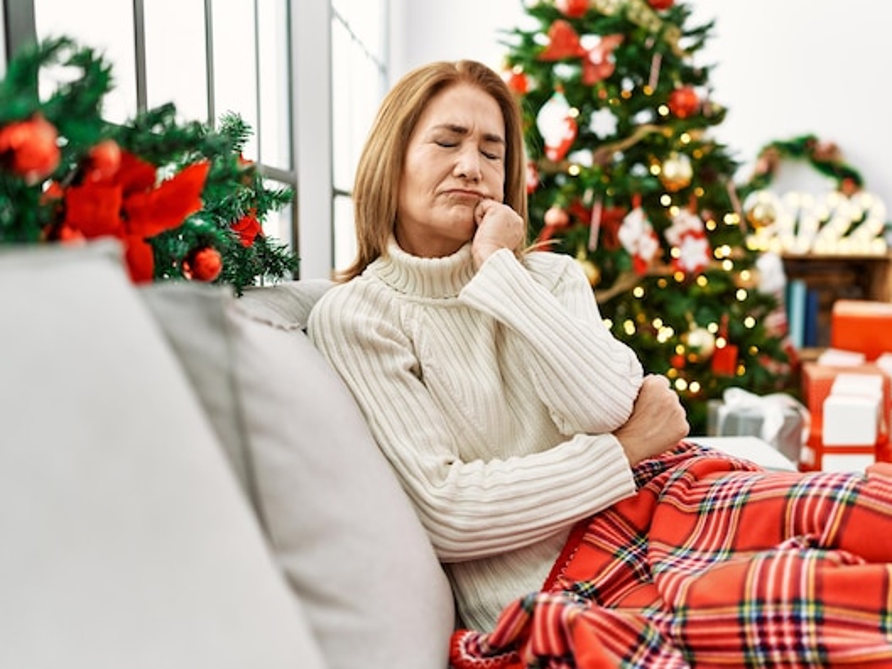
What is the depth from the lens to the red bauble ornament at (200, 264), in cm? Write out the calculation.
Edges: (182, 265), (223, 265)
True size across the line of sight: about 4.5 cm
Size in pixels = 223 - 182 = 41 px
Focal length: about 790 px
Distance from the camera = focal length * true size / size in pixels = 790 * 4.5 / 41 = 86.7 cm
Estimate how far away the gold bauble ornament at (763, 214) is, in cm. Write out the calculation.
Edges: (745, 215), (776, 215)
True size across the line of sight: about 13.6 cm
Size in pixels = 776 - 745 = 31 px
Distance from the camera = focal length * true size / size in pixels = 790 * 13.6 / 31 = 346.6 cm
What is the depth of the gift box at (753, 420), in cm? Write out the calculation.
Edges: (708, 405), (803, 442)
True size across the line of sight: about 34.4 cm
Size in pixels = sqrt((803 - 708)^2 + (442 - 405)^2) = 102 px
Distance from the camera = focal length * true size / size in pixels = 790 * 34.4 / 102 = 266.4 cm
